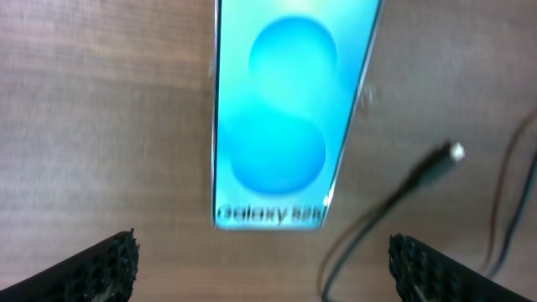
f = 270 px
What distance separates the phone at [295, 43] from the camera? 12.0 cm.
Determine the lateral and vertical displacement of the end effector required to align it with the phone in the tool frame. 1.3 cm to the right and 6.3 cm up.
